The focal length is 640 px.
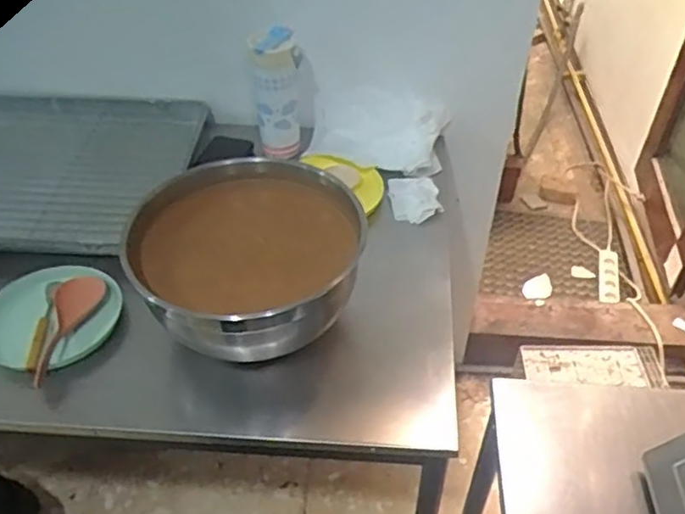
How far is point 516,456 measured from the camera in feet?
2.43

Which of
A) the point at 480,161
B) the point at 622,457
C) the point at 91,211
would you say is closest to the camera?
the point at 622,457

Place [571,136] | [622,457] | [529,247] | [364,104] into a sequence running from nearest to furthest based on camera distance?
1. [622,457]
2. [364,104]
3. [529,247]
4. [571,136]

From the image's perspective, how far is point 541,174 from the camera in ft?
8.00

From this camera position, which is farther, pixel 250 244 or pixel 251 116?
pixel 251 116

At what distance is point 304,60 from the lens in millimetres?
1079

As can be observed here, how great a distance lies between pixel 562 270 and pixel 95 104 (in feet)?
5.02

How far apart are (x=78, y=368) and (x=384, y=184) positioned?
0.55 metres

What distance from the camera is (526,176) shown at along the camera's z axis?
2.43 metres

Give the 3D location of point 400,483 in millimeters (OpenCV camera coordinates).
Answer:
(134, 520, 1461)

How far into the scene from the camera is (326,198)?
860mm

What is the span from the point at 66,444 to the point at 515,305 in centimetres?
117.8

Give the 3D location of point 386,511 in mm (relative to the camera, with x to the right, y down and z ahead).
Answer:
(99, 571, 1434)

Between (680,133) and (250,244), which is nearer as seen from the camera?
(250,244)

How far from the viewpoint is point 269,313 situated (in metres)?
0.70

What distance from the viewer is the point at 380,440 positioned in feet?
2.52

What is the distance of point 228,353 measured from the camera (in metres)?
0.77

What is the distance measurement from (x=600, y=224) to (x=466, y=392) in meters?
0.96

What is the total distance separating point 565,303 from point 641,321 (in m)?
0.20

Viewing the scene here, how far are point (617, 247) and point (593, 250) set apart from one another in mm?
117

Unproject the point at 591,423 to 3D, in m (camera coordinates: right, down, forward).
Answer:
(0.306, 0.205, 0.774)

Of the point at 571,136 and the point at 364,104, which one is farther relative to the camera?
the point at 571,136

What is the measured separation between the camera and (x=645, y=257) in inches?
81.94
